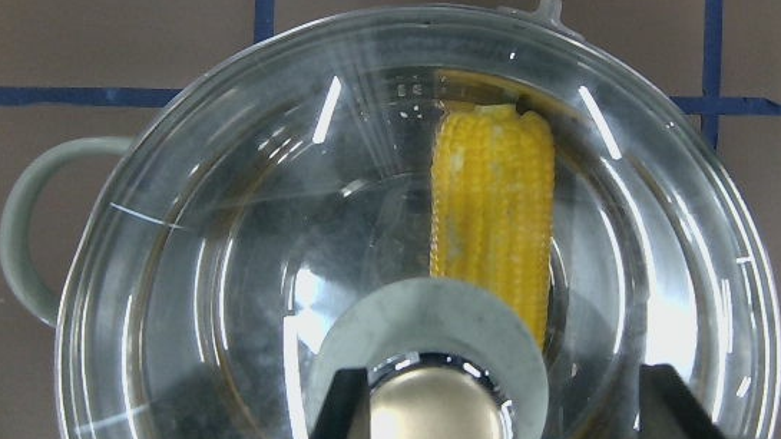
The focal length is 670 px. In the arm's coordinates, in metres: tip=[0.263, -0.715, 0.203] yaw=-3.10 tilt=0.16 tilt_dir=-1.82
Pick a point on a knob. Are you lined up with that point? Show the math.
Knob: pixel (436, 428)
Spot straight below the gripper: (500, 392)
Gap right in the image ≈ -0.015 m
Gap up in the image ≈ -0.007 m
Image right, in the arm's axes = (cos(yaw), sin(yaw)) = (cos(-3.10), sin(-3.10)) = (-0.999, -0.042)
Image up, in the arm's axes = (-sin(yaw), cos(yaw)) = (0.042, -0.999)
Move = gap right * image right + gap up * image up = -0.015 * (-0.999, -0.042) + (-0.007) * (0.042, -0.999) = (0.015, 0.008) m
Goal = tip + move = (0.263, -0.715) + (0.015, 0.008) = (0.278, -0.707) m
Length of the move = sqrt(0.015^2 + 0.008^2) = 0.017 m
Lined up (within 0.02 m)? 0.017 < 0.02, so yes
